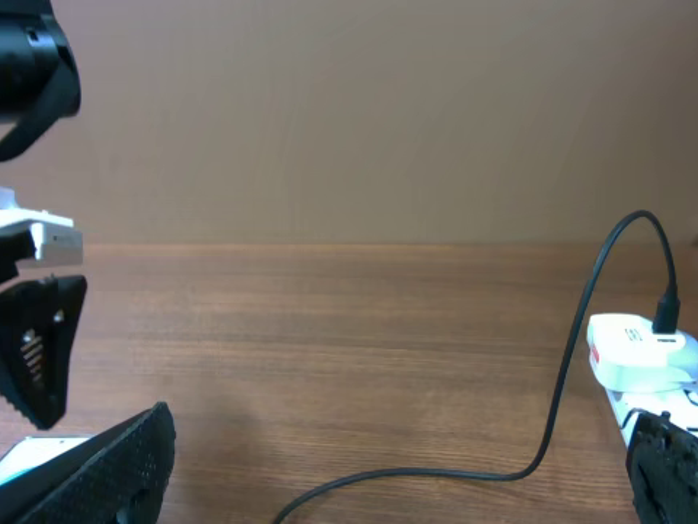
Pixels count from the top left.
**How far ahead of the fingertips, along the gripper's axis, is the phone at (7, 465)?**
0.162 m

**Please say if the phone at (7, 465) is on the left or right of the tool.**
left

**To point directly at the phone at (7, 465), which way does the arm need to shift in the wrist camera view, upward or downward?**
down

